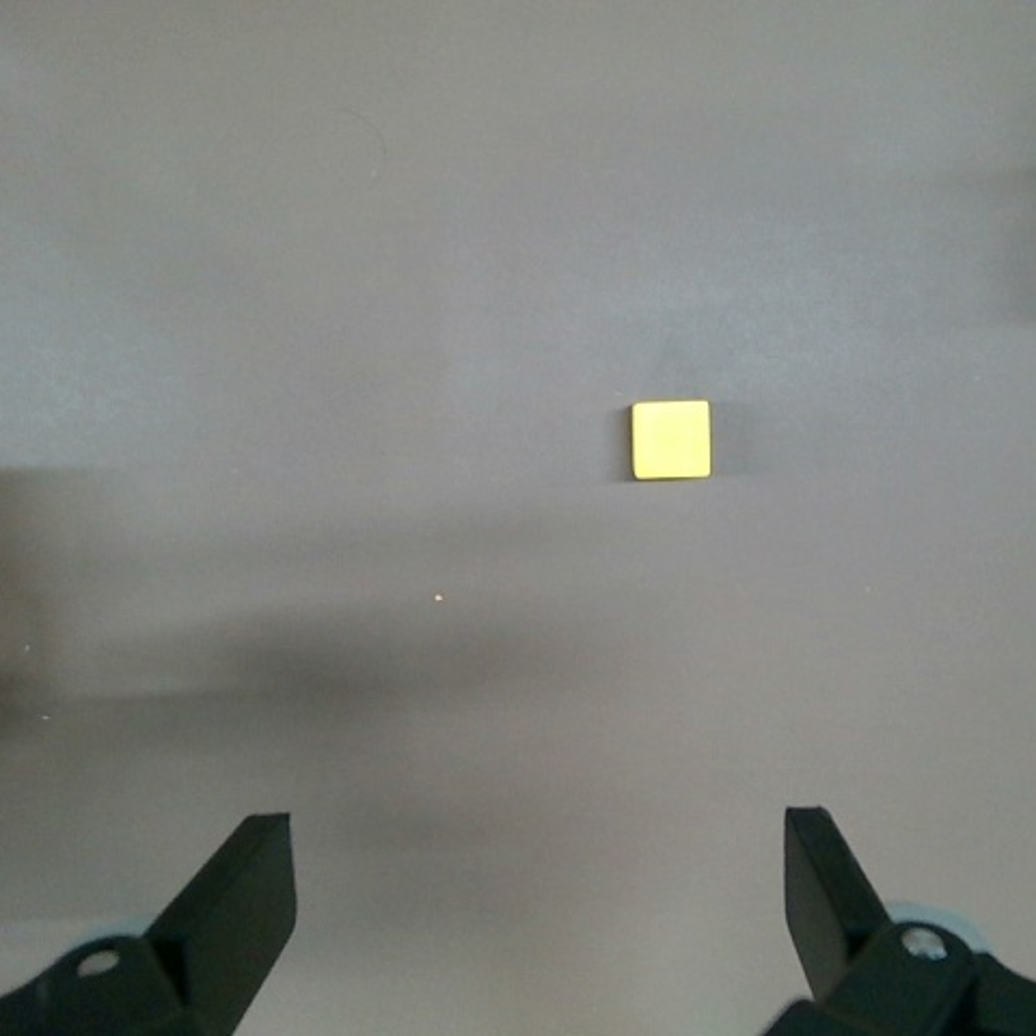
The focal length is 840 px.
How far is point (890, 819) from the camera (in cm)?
62.5
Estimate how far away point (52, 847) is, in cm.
64.2
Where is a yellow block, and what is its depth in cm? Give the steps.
Position in the image: (672, 426)
Edge pixels: (633, 439), (709, 439)
Apparent size = 709 − 633 = 76 px
Actual size ≈ 5.0 cm
Distance = focal length × actual size / apparent size = 840 × 5.0 / 76 = 55.3 cm
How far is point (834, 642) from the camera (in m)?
0.61
